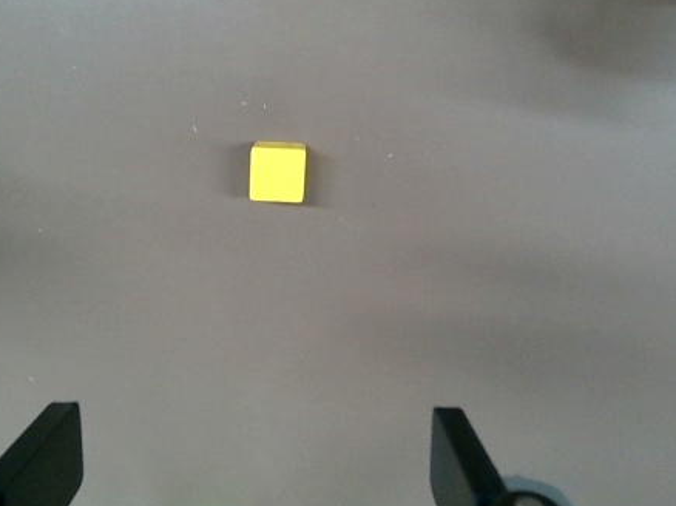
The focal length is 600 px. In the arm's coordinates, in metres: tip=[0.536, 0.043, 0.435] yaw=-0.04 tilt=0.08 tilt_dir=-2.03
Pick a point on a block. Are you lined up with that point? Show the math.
Block: at (278, 172)
Spot straight below the gripper: (299, 189)
Error right in the image ≈ -0.019 m
Error up in the image ≈ 0.017 m
Image right, in the arm's axes = (cos(yaw), sin(yaw)) = (cos(-0.04), sin(-0.04)) = (0.999, -0.040)
Image up, in the arm's axes = (-sin(yaw), cos(yaw)) = (0.040, 0.999)
Move = error right × image right + error up × image up = -0.019 × (0.999, -0.040) + 0.017 × (0.040, 0.999) = (-0.018, 0.018) m
Goal = tip + move = (0.536, 0.043) + (-0.018, 0.018) = (0.518, 0.061) m
Distance to move = √((-0.018)² + 0.018²) = 0.025 m
Lined up (within 0.02 m)? 0.025 ≥ 0.02, so no
